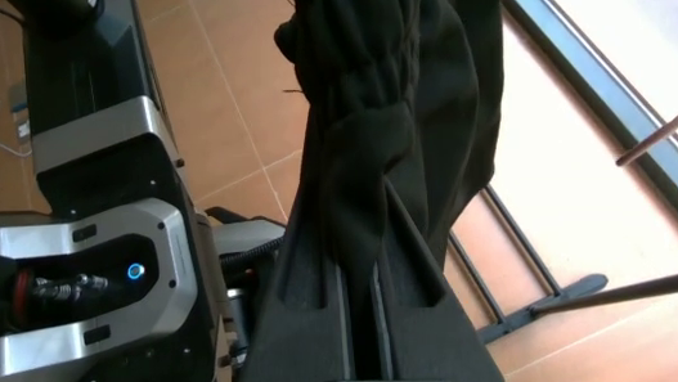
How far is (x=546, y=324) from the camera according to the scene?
106.8 centimetres

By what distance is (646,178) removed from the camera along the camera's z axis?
112.6 cm

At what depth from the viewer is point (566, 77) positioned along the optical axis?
4.095 feet

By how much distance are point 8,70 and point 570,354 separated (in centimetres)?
210.9

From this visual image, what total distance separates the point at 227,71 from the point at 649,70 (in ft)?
4.176

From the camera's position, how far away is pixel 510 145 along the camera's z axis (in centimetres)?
120.7

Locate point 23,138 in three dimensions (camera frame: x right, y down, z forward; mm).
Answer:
(-1131, -190, 1402)

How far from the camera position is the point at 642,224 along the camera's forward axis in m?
1.094

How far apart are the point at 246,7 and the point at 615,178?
130.6 centimetres

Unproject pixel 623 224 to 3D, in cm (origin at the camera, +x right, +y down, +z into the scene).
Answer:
(72.6, 8.6, 110.0)

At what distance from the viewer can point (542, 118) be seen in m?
1.216

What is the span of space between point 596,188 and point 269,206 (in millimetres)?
905

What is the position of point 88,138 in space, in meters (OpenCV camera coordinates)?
(-0.273, -0.057, 0.431)

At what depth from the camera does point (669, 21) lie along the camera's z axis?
42.88 inches

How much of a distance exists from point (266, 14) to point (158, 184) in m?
1.228

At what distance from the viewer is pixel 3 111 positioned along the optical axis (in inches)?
57.56

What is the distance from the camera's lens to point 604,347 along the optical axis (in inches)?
40.67

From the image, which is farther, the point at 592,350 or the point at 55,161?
the point at 592,350

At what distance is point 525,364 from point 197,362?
3.095ft

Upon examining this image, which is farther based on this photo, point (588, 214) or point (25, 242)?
point (588, 214)
